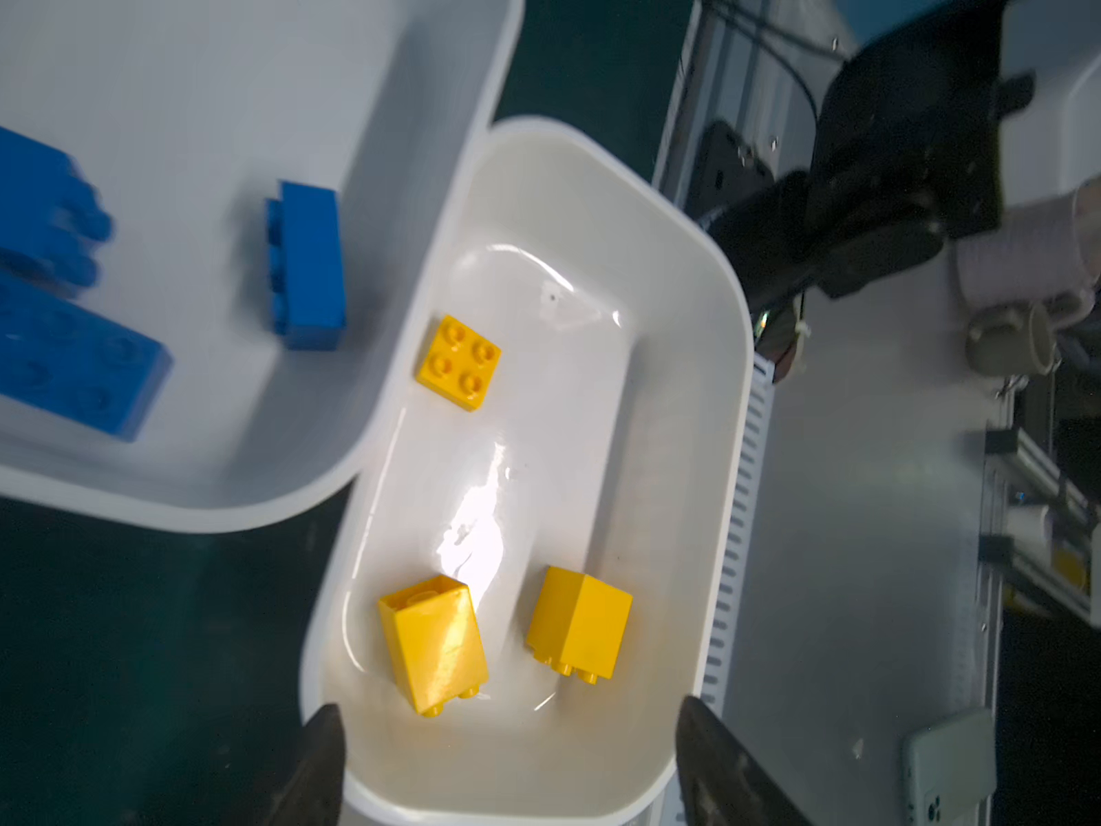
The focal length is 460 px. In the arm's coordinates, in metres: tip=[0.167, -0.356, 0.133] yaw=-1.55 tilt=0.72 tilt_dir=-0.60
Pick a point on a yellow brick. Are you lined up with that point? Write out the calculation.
Yellow brick: pixel (428, 617)
Going straight down, the gripper lands at: (397, 621)
Gap right in the image ≈ 0.011 m
Gap up in the image ≈ 0.001 m
Image right, in the arm's axes = (cos(yaw), sin(yaw)) = (cos(-1.55), sin(-1.55)) = (0.021, -1.000)
Image up, in the arm's axes = (-sin(yaw), cos(yaw)) = (1.000, 0.021)
Move = gap right × image right + gap up × image up = 0.011 × (0.021, -1.000) + 0.001 × (1.000, 0.021) = (0.001, -0.011) m
Goal = tip + move = (0.167, -0.356) + (0.001, -0.011) = (0.168, -0.367) m
Distance to move = √(0.001² + (-0.011)²) = 0.011 m
Lined up (within 0.02 m)? 0.011 < 0.02, so yes
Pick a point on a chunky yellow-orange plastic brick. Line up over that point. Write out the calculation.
Chunky yellow-orange plastic brick: pixel (460, 363)
Going straight down, the gripper lands at: (397, 621)
Gap right in the image ≈ 0.029 m
Gap up in the image ≈ 0.097 m
Image right, in the arm's axes = (cos(yaw), sin(yaw)) = (cos(-1.55), sin(-1.55)) = (0.021, -1.000)
Image up, in the arm's axes = (-sin(yaw), cos(yaw)) = (1.000, 0.021)
Move = gap right × image right + gap up × image up = 0.029 × (0.021, -1.000) + 0.097 × (1.000, 0.021) = (0.098, -0.027) m
Goal = tip + move = (0.167, -0.356) + (0.098, -0.027) = (0.265, -0.383) m
Distance to move = √(0.098² + (-0.027)²) = 0.102 m
Lined up to begin with (within 0.02 m)? 0.102 ≥ 0.02, so no
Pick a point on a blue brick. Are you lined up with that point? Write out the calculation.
Blue brick: pixel (19, 342)
Going straight down, the gripper lands at: (397, 621)
Gap right in the image ≈ -0.109 m
Gap up in the image ≈ 0.084 m
Image right, in the arm's axes = (cos(yaw), sin(yaw)) = (cos(-1.55), sin(-1.55)) = (0.021, -1.000)
Image up, in the arm's axes = (-sin(yaw), cos(yaw)) = (1.000, 0.021)
Move = gap right × image right + gap up × image up = -0.109 × (0.021, -1.000) + 0.084 × (1.000, 0.021) = (0.082, 0.111) m
Goal = tip + move = (0.167, -0.356) + (0.082, 0.111) = (0.249, -0.245) m
Distance to move = √(0.082² + 0.111²) = 0.138 m
Lined up (within 0.02 m)? 0.138 ≥ 0.02, so no
